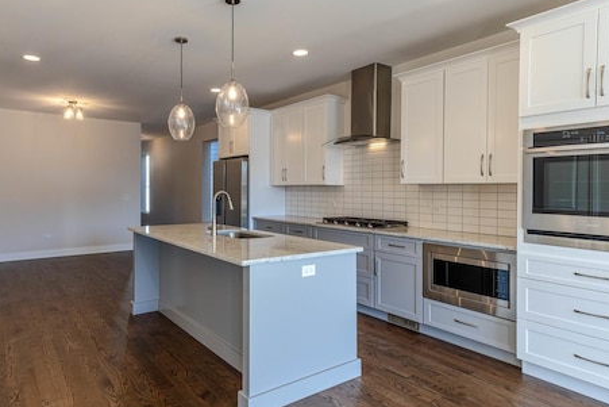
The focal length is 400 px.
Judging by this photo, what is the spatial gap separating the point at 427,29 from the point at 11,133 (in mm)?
6470

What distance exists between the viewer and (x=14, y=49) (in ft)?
11.3

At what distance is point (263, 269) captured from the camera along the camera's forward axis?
2.37 metres

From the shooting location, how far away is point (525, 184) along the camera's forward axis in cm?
292

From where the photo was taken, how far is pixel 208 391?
2.54m

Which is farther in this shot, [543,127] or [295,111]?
[295,111]

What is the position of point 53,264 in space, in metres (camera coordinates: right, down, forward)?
(-4.01, 0.97, 6.05)

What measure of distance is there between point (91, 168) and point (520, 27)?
683cm

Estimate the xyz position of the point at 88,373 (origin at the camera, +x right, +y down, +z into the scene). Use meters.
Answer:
(-1.49, 1.17, 2.66)

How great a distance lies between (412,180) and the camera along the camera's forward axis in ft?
13.0

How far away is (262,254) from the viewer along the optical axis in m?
2.42

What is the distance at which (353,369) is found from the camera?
112 inches

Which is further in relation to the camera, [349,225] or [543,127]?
[349,225]

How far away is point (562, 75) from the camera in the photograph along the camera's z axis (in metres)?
2.72

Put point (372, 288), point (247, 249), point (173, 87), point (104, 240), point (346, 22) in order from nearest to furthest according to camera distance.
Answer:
point (247, 249)
point (346, 22)
point (372, 288)
point (173, 87)
point (104, 240)

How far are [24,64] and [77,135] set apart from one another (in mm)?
3180

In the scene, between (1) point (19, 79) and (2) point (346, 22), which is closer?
(2) point (346, 22)

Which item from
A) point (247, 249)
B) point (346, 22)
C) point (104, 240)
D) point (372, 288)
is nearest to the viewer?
point (247, 249)

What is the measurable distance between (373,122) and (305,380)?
2654 millimetres

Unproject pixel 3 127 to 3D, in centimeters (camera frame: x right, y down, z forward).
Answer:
(-495, -124, 606)

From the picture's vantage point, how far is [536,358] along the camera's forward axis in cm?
289

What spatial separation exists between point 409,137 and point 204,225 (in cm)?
217

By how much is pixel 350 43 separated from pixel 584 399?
121 inches
